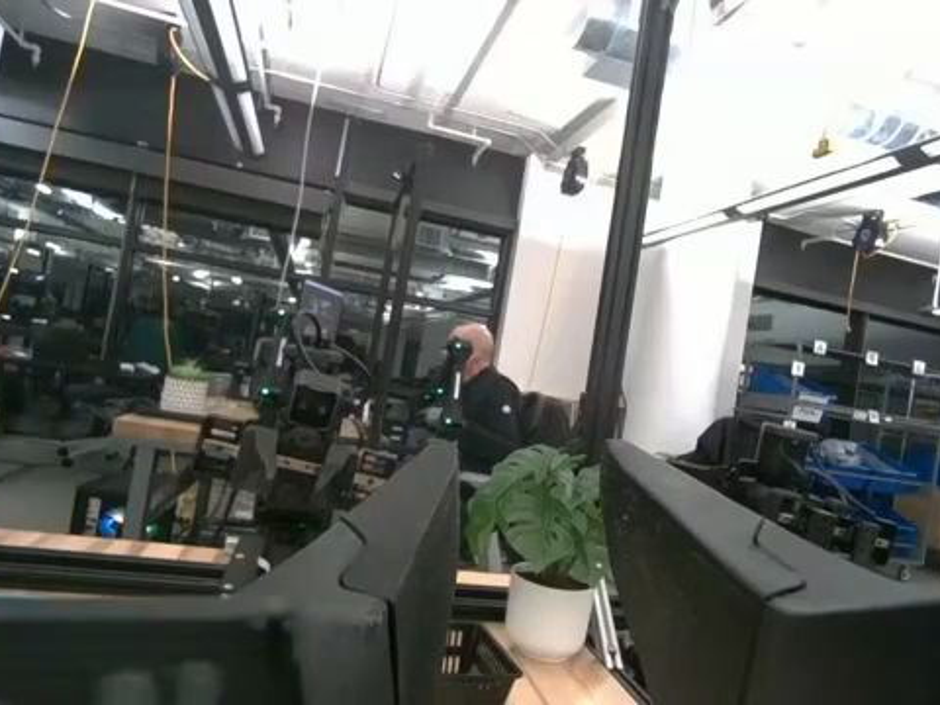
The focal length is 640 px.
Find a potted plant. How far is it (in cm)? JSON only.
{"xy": [537, 502], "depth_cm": 65.3}
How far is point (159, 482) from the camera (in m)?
1.968
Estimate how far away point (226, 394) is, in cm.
225.8
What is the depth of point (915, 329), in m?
5.317
